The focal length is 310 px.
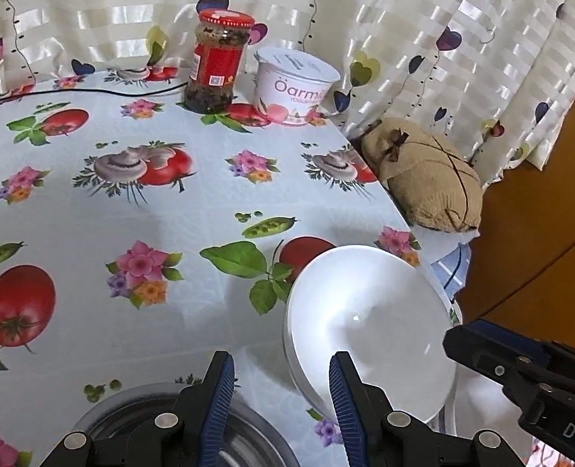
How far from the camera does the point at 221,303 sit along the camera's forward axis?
0.707 feet

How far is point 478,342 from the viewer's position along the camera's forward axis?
0.130 m

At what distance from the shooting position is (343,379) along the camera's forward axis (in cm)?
9.6

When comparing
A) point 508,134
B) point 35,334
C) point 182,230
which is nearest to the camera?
point 35,334

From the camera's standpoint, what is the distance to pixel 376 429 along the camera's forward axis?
69 mm

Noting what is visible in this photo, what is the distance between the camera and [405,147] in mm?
564

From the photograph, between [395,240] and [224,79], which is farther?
[224,79]

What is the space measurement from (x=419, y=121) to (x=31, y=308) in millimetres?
835

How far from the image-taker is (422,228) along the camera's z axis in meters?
0.607

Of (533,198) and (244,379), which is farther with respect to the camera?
(533,198)

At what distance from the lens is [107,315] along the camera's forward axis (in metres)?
0.181

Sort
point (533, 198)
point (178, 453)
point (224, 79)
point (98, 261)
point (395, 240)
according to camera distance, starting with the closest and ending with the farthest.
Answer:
point (178, 453) < point (98, 261) < point (395, 240) < point (224, 79) < point (533, 198)

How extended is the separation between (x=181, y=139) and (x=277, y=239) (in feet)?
0.545

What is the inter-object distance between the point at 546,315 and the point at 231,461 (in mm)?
927

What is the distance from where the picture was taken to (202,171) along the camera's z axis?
30.1 centimetres

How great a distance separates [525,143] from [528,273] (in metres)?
0.369

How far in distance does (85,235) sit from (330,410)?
0.719 ft

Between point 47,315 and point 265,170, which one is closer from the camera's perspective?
point 47,315

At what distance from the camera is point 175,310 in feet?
0.659

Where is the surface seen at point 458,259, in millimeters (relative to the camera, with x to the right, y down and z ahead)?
(399, 48, 652)

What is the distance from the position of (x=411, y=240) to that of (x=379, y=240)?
0.040 metres

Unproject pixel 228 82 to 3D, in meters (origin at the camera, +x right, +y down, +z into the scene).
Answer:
(-0.072, -0.191, 0.356)

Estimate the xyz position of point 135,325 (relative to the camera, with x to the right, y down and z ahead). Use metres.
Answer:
(-0.101, 0.058, 0.184)
